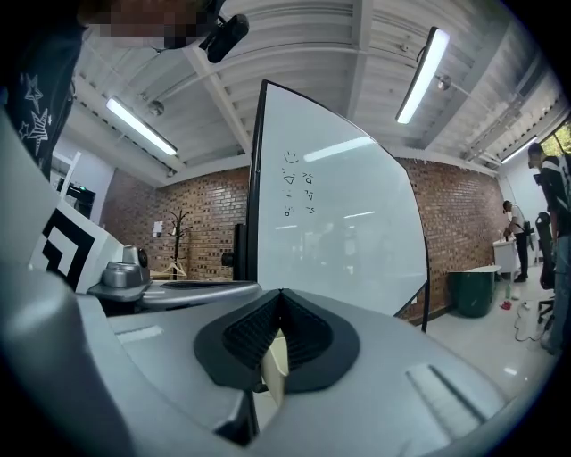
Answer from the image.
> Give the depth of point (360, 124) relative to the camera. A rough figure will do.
1.4 m
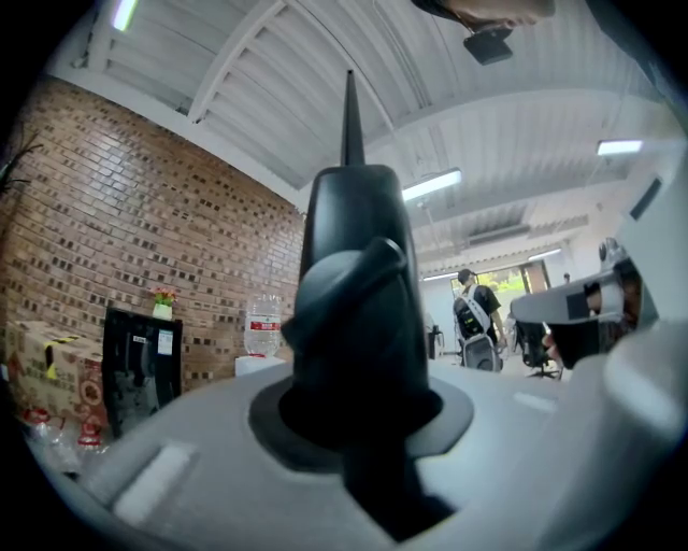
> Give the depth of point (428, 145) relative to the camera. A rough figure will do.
1.3 m
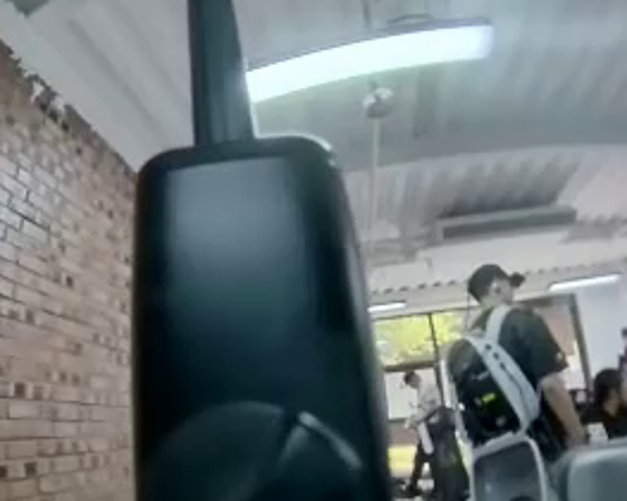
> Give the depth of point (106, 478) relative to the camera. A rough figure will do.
0.9 m
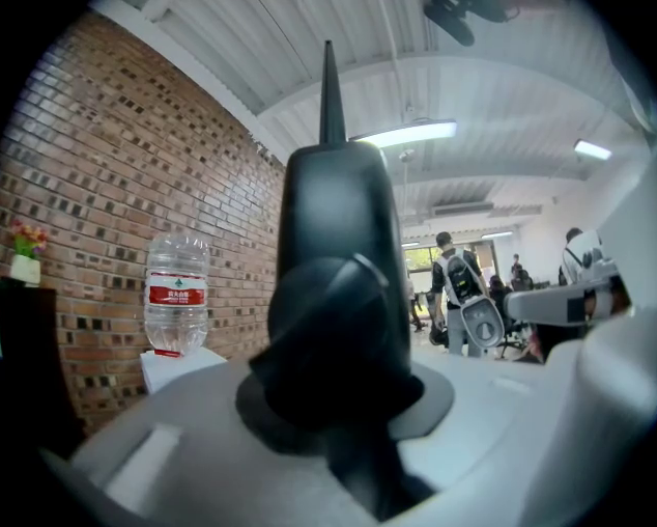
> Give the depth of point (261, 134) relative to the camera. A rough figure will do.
1.1 m
